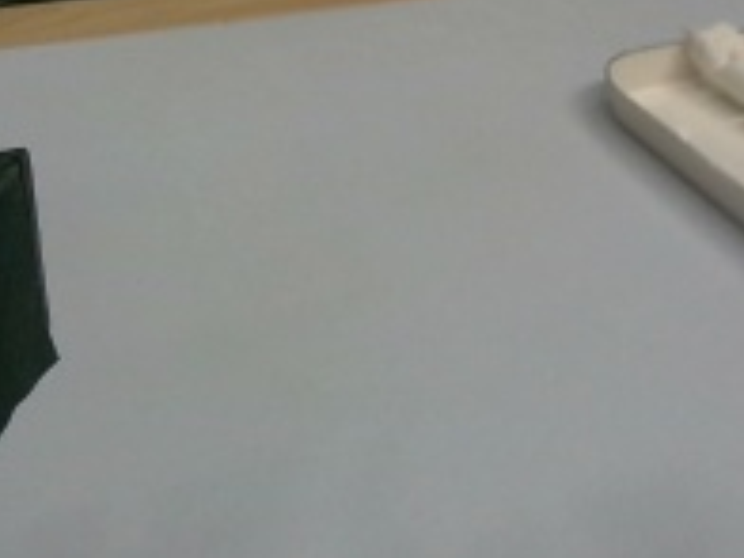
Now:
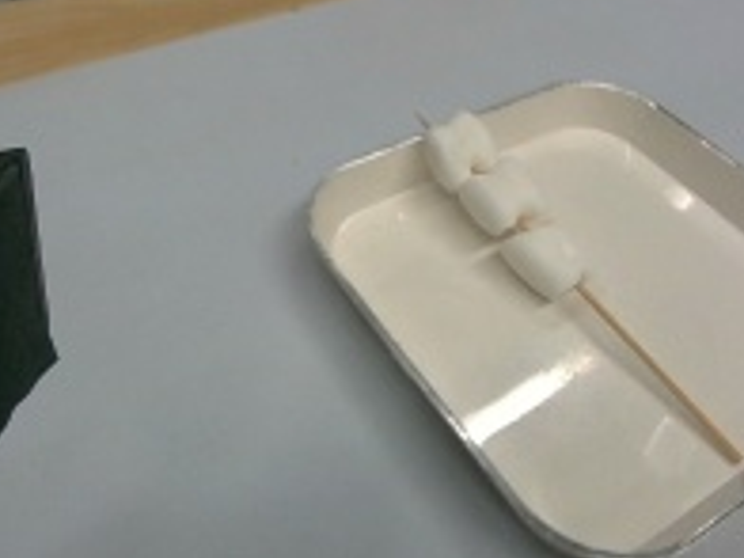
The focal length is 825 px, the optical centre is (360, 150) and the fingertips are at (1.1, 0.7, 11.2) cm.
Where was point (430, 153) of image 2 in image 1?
[694, 49]
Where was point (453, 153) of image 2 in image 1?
[715, 45]
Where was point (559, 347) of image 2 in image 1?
out of view
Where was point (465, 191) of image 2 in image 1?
[724, 73]
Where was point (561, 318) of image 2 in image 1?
out of view
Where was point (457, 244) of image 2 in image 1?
[717, 112]
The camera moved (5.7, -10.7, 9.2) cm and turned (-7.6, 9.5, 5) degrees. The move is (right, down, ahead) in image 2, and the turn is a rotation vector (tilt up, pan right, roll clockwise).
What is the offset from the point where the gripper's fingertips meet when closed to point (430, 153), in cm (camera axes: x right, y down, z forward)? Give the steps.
Same point in image 1: (694, 49)
Lens distortion: small
Without the rotation = (694, 49) rotated by (7.6, -9.5, -5) degrees = (536, -79)
Parallax in y = -79 − 153 = -232 px
Pixels from centre = -79 − 150 = -229 px
Depth = (focal length × move down − pixels from centre × move ahead) ÷ parallax = (825 × (-10.7) − (-229) × 9.2) ÷ (-232) = (-8827.5 − (-2106.8)) ÷ (-232) = -6720.7 ÷ (-232) = 29.0 cm
Right of the camera = (x − centre x) × depth ÷ focal length = (430 − 360) × 29.0 ÷ 825 = 2.5 cm
Down from the camera = (y − centre y) × depth ÷ focal length = (153 − 150) × 29.0 ÷ 825 = 0.1 cm
Offset = (right, down, depth) − fingertips = (2.5, 0.1, 29.0) − (1.1, 0.7, 11.2) = (1.4, -0.6, 17.8) cm
Is that point where the fingertips would close? no
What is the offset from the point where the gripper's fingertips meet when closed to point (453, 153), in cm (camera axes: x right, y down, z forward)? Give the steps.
Same point in image 1: (715, 45)
Lens distortion: small
Without the rotation = (715, 45) rotated by (7.6, -9.5, -5) degrees = (555, -84)
Parallax in y = -84 − 153 = -237 px
Pixels from centre = -84 − 150 = -234 px
Depth = (focal length × move down − pixels from centre × move ahead) ÷ parallax = (825 × (-10.7) − (-234) × 9.2) ÷ (-237) = (-8827.5 − (-2152.8)) ÷ (-237) = -6674.7 ÷ (-237) = 28.2 cm
Right of the camera = (x − centre x) × depth ÷ focal length = (453 − 360) × 28.2 ÷ 825 = 3.2 cm
Down from the camera = (y − centre y) × depth ÷ focal length = (153 − 150) × 28.2 ÷ 825 = 0.1 cm
Offset = (right, down, depth) − fingertips = (3.2, 0.1, 28.2) − (1.1, 0.7, 11.2) = (2.1, -0.6, 17.0) cm
Is that point where the fingertips would close? no
